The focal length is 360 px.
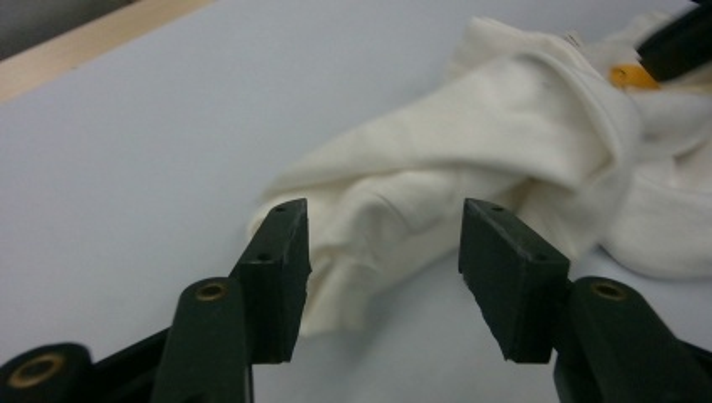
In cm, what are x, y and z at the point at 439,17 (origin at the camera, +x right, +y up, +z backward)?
(7.0, 15.2, -29.9)

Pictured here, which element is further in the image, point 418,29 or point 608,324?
point 418,29

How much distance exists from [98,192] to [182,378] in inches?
8.46

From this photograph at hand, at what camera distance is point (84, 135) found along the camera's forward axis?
0.800 feet

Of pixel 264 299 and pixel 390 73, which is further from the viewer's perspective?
pixel 390 73

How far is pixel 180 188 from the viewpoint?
0.711 feet

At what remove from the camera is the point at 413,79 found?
258 millimetres

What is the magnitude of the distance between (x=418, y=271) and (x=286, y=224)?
0.370 ft

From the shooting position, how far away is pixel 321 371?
0.16m

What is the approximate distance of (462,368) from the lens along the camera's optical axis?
0.523ft

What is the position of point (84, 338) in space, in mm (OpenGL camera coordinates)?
(-128, -65, -171)

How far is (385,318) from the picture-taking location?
17.2cm

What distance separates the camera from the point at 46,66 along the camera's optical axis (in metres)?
0.32

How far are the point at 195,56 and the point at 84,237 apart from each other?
162 mm

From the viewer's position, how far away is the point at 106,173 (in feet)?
0.74

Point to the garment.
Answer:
[506,126]

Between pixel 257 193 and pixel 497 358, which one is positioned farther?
pixel 257 193

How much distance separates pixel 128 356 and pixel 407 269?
0.438 ft
